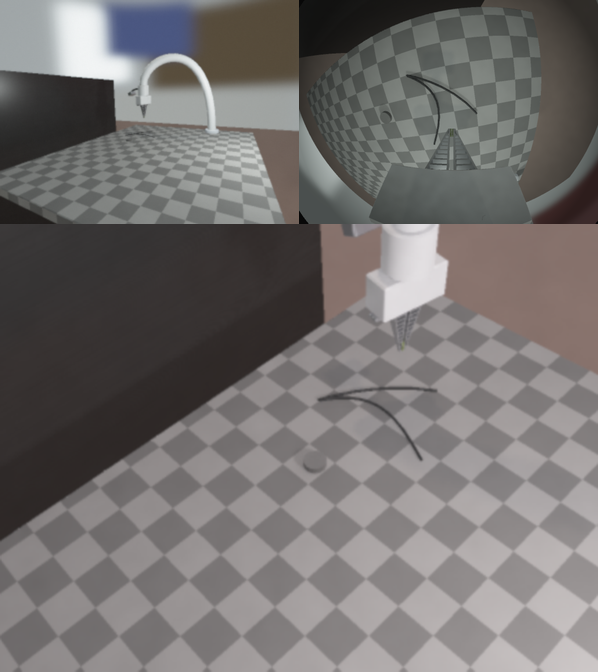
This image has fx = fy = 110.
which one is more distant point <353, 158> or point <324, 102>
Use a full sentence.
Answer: As for point <353, 158> and point <324, 102>, the farther away is point <353, 158>.
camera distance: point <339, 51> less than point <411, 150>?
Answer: No
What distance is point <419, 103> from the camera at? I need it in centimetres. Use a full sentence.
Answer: The distance between the lens and point <419, 103> is 29.1 cm.
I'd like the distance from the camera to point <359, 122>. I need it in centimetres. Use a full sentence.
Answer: The estimated depth of point <359, 122> from the camera is 32.3 cm.
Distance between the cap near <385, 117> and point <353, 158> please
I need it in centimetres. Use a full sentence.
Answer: Measured point to point, the cap near <385, 117> and point <353, 158> are 41.4 cm apart.
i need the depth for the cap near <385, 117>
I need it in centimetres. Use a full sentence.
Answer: The image puts the cap near <385, 117> at a depth of 29.8 cm.
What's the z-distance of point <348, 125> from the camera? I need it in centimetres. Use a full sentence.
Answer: From the lens, point <348, 125> is about 33.2 cm away.
